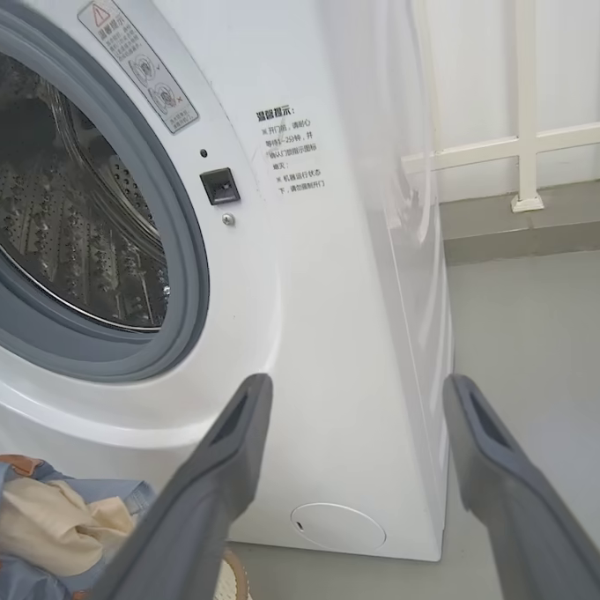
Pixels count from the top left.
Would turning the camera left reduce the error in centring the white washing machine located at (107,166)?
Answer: yes
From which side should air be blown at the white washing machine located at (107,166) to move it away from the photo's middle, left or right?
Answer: right
